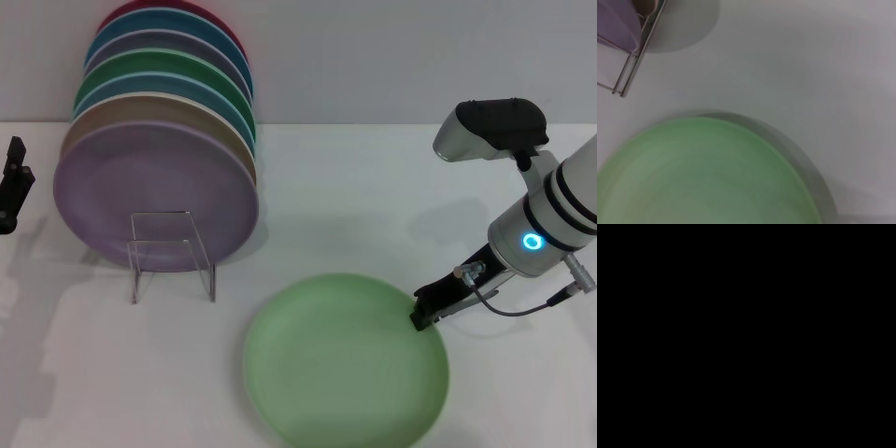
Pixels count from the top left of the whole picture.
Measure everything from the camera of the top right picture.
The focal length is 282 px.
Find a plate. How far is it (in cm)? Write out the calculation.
Position in the image: (700, 177)
Edge pixels: (601, 168), (815, 168)
Apparent size = 815 - 601 = 214 px
Real size ≈ 17.6 cm
Depth = focal length * real size / apparent size = 282 * 17.6 / 214 = 23.2 cm
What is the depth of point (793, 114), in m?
0.214
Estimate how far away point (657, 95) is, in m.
0.255
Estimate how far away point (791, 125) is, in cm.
21.2
